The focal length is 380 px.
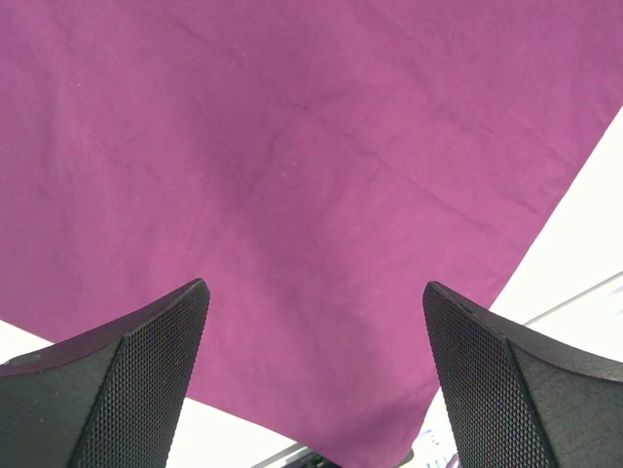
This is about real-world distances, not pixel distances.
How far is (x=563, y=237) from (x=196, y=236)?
40.0 centimetres

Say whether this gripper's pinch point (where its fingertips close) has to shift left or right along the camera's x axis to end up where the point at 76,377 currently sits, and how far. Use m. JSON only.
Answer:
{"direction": "left", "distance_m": 0.043}

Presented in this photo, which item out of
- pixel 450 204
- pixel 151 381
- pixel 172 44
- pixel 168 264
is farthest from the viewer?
pixel 450 204

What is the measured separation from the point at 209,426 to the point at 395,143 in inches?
13.78

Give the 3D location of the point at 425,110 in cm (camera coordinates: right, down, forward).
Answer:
(10.5, -12.3, 36.9)

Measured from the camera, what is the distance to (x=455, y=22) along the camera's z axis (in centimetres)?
35.6

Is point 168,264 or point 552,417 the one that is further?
point 168,264

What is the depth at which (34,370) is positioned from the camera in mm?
65

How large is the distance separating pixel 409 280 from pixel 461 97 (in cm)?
19.1

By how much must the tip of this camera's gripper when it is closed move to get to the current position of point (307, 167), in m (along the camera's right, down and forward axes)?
(-0.009, -0.086, 0.211)

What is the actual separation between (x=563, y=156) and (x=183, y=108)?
0.391 metres

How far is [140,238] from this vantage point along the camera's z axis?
13.61 inches

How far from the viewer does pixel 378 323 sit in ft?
1.341

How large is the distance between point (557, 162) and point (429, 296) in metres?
0.358

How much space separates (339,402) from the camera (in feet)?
1.383

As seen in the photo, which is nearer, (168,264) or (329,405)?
(168,264)

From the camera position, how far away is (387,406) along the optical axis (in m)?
0.435

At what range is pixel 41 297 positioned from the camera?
341mm

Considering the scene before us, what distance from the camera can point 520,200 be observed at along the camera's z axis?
408mm

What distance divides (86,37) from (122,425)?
0.332 m

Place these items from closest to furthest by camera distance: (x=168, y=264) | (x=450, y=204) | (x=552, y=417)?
1. (x=552, y=417)
2. (x=168, y=264)
3. (x=450, y=204)

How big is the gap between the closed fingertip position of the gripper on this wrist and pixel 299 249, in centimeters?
22.7

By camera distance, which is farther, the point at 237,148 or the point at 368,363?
the point at 368,363

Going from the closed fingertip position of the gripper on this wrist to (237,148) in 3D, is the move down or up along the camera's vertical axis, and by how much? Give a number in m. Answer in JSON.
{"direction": "up", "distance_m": 0.100}

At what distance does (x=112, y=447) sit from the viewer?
0.264ft

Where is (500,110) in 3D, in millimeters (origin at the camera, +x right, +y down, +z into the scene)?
(186, -128, 383)

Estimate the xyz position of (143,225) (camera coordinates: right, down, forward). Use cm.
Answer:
(-15.9, -1.0, 34.4)
